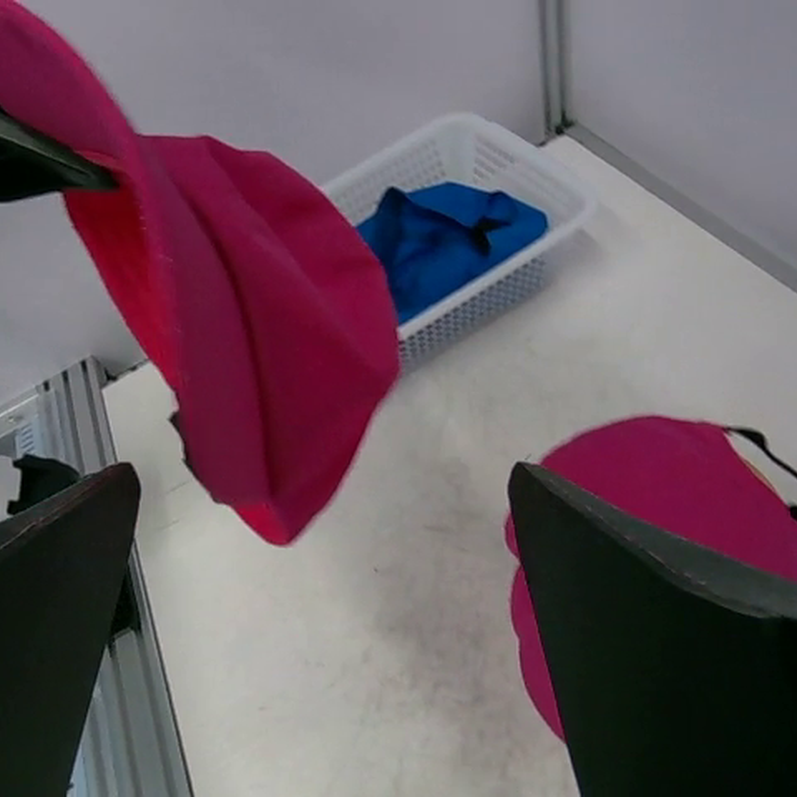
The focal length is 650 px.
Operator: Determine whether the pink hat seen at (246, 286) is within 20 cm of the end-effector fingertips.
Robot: yep
